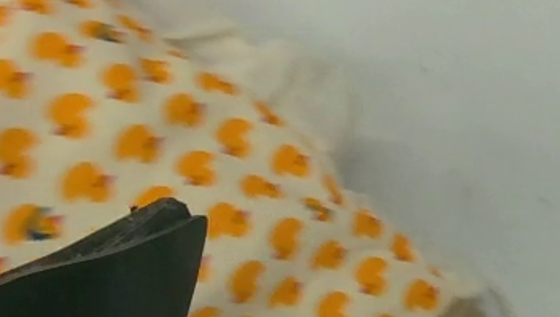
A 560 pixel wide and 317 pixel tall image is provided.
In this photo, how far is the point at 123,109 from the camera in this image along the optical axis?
0.28 metres

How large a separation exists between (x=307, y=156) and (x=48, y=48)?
0.355 ft

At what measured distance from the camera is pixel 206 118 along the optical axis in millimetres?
288

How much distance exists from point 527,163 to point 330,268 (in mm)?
224

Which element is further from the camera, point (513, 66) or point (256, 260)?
point (513, 66)

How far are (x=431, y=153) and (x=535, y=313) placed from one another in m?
0.12

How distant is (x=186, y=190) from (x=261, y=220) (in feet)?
0.10

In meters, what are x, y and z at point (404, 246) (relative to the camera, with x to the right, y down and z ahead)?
(0.054, 0.037, 0.293)

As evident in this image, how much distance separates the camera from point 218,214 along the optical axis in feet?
0.91

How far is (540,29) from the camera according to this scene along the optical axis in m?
0.48

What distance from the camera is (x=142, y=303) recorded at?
0.12 metres

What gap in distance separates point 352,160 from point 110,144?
0.664 ft

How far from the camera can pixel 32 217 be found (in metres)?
0.27

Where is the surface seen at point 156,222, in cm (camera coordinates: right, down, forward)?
(-2.2, 1.2, 13.4)

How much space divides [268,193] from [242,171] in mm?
14

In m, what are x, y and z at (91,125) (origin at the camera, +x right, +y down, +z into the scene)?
(-0.070, -0.013, 0.277)

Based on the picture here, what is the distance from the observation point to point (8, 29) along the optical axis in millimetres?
280

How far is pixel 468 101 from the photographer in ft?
1.51

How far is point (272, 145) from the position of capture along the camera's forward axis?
0.29 meters

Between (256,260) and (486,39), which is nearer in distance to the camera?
(256,260)

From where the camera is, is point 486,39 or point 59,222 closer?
point 59,222
